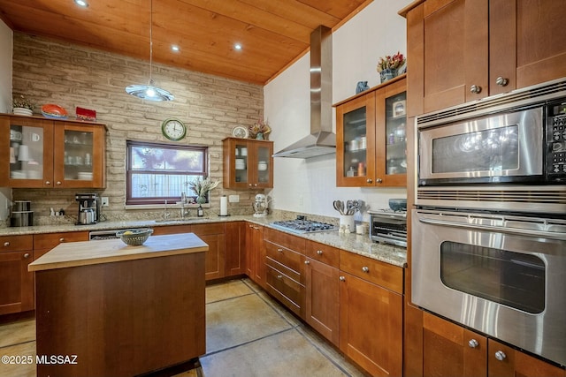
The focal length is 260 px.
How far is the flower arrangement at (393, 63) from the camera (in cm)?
214.8
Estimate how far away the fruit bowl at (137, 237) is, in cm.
194.9
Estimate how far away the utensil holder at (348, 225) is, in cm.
255.3
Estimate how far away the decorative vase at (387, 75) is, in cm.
216.0
